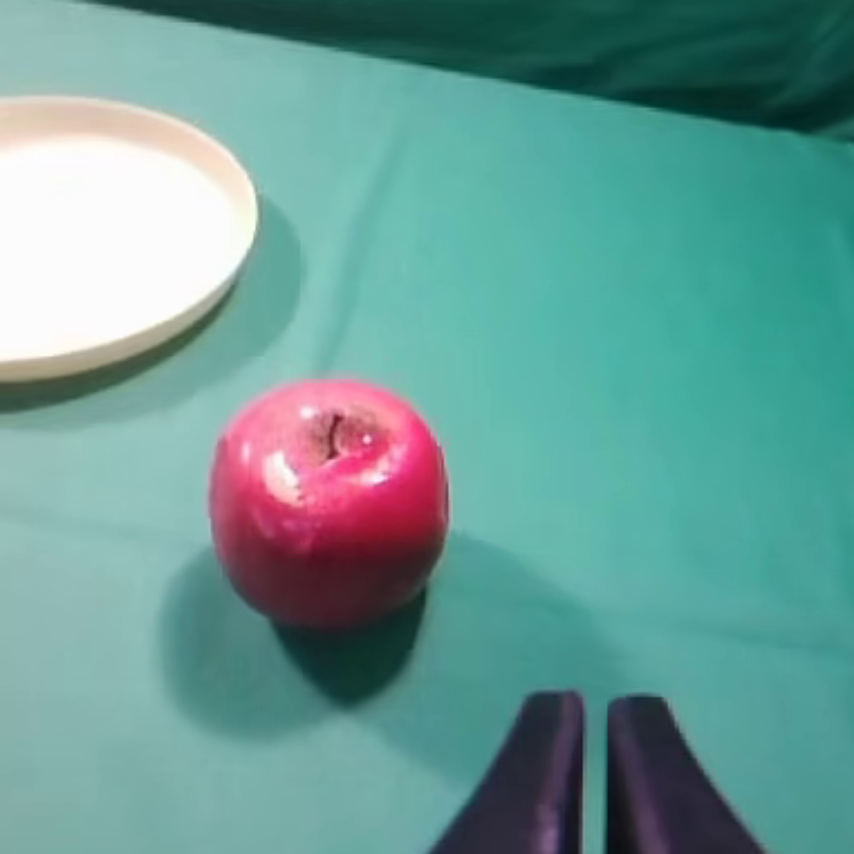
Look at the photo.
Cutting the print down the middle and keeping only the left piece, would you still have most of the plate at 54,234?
yes
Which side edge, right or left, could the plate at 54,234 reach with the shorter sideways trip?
left
